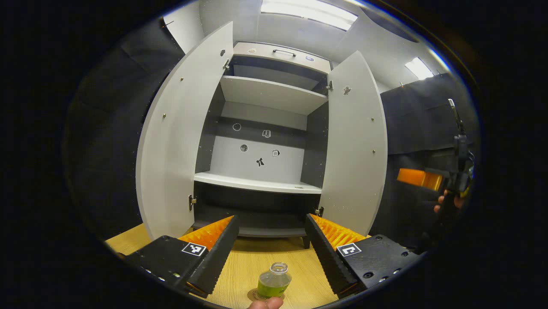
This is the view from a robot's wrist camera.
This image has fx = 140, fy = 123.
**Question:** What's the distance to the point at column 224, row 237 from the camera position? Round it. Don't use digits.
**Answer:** ten centimetres

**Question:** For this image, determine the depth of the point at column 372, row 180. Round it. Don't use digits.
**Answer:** twenty-five centimetres

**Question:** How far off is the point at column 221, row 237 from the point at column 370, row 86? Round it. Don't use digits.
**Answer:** forty-seven centimetres

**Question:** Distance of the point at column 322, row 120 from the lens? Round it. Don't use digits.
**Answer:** fifty-six centimetres

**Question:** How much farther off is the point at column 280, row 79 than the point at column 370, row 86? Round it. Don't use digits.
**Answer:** thirty-five centimetres

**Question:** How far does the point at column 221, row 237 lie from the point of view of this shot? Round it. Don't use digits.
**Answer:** nine centimetres

